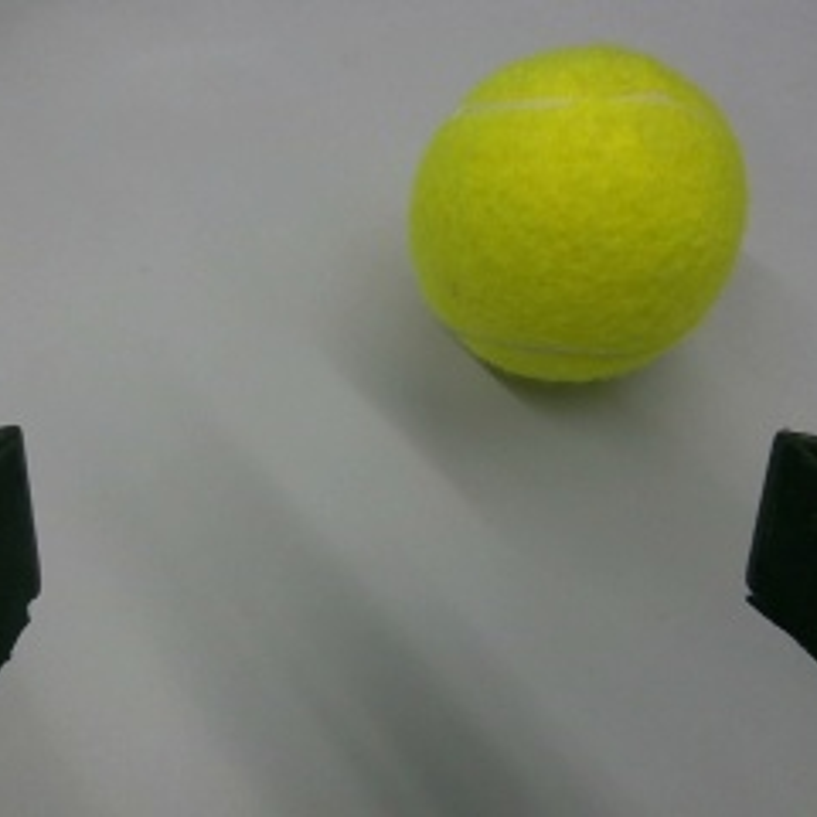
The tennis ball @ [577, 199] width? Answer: 6.0 cm
